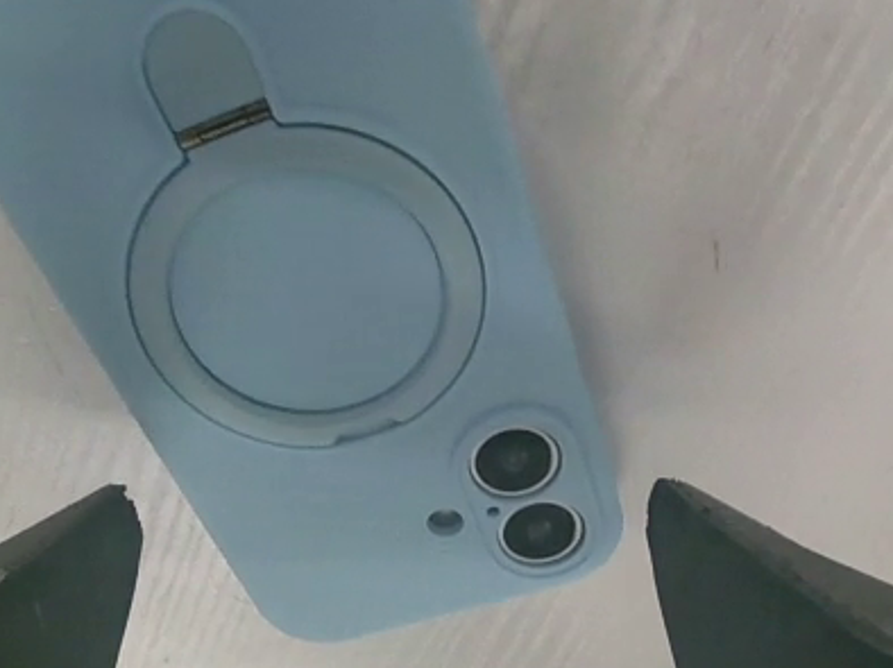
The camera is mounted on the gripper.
Distance from the jaw tips to the light-blue silicone phone case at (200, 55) along the approach axis? Use a full sentence. Along the tool axis, the light-blue silicone phone case sits beyond the tool tip by 3.3 cm.
left/right distance from the fingertips to the light-blue silicone phone case
Use a full sentence. I need to move sideways to line up with the light-blue silicone phone case, and the move is 2.6 cm to the left.
